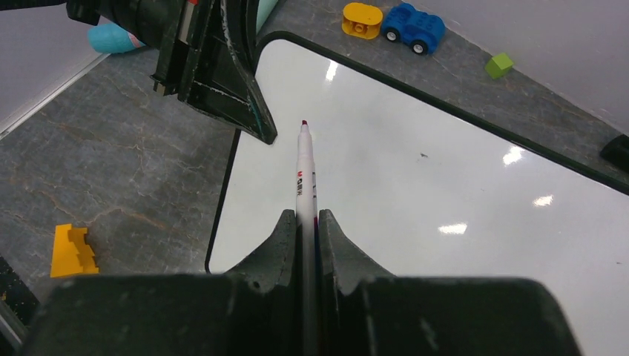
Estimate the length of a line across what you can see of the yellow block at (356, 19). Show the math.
Real size ≈ 6.2 cm
Edges: (343, 16), (381, 25)
Size in pixels = √((381 − 343)² + (25 − 16)²) = 39 px
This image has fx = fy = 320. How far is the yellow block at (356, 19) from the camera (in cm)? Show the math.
Distance = focal length × real size ÷ size in pixels = 320 × 6.2 ÷ 39 = 50.9 cm
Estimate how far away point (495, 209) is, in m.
0.232
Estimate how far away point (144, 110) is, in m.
0.491
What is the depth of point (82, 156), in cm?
46.6
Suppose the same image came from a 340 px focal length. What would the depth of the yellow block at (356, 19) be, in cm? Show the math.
Distance = focal length × real size ÷ size in pixels = 340 × 6.2 ÷ 39 = 54.1 cm
